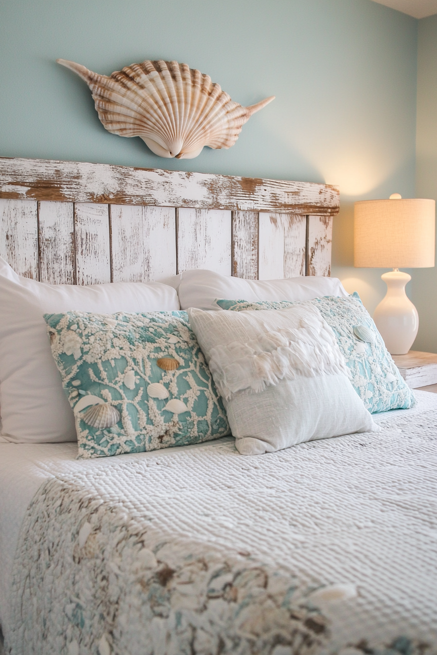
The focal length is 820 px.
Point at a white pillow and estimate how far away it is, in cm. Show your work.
Pixel: (280, 377)
Edges: (189, 309), (378, 431)
Size in the image = √((378 - 189)² + (431 - 309)²) = 225 px
Actual size ≈ 56.6 cm
Depth = focal length · actual size / size in the image = 820 · 56.6 / 225 = 206.3 cm
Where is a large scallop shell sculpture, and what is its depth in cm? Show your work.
Pixel: (166, 106)
Edges: (58, 63), (241, 125)
Size in the image = √((241 - 58)² + (125 - 63)²) = 193 px
Actual size ≈ 61.0 cm
Depth = focal length · actual size / size in the image = 820 · 61.0 / 193 = 259.2 cm
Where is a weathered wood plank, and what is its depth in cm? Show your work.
Pixel: (56, 242)
Edges: (54, 202), (58, 283)
Size in the image = √((58 - 54)² + (283 - 202)²) = 81 px
Actual size ≈ 24.4 cm
Depth = focal length · actual size / size in the image = 820 · 24.4 / 81 = 247.0 cm
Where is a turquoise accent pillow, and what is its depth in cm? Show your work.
Pixel: (353, 349)
Edges: (217, 300), (414, 398)
Size in the image = √((414 - 217)² + (398 - 300)²) = 220 px
Actual size ≈ 63.1 cm
Depth = focal length · actual size / size in the image = 820 · 63.1 / 220 = 235.2 cm
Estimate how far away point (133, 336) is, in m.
2.081
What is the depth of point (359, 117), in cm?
333.2
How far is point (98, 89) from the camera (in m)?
2.487
